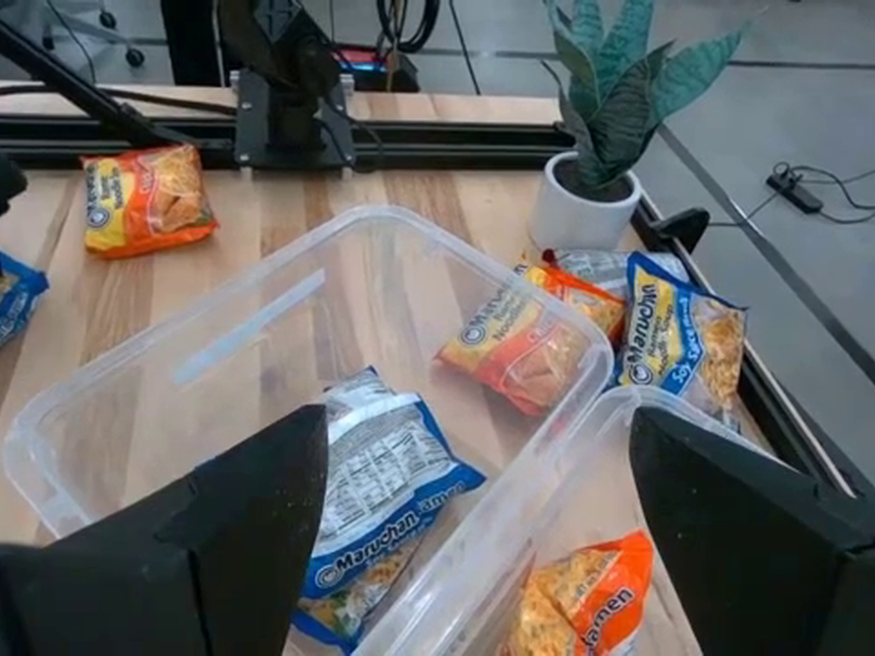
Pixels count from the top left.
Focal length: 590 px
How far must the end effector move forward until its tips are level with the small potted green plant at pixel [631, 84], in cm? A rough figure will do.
42 centimetres
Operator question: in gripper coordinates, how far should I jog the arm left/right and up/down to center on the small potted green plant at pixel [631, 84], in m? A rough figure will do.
right by 0.15 metres and up by 0.07 metres
